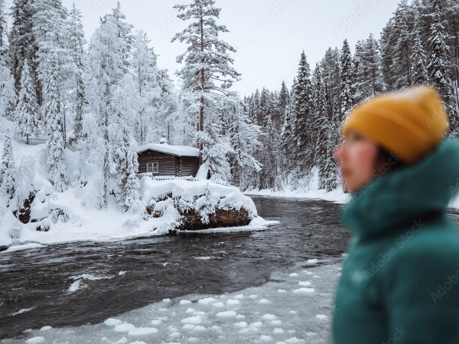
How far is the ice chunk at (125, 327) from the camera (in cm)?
559.8
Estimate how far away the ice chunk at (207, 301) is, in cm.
687.1
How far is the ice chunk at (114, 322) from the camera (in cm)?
588.3
